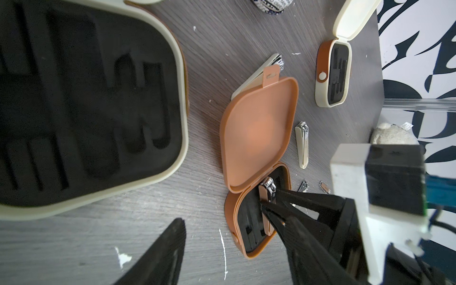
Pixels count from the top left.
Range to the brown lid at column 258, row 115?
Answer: 15.5 cm
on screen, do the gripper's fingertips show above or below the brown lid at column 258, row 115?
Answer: below
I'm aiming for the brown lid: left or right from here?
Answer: right
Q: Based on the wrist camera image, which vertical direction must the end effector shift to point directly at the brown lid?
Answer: up
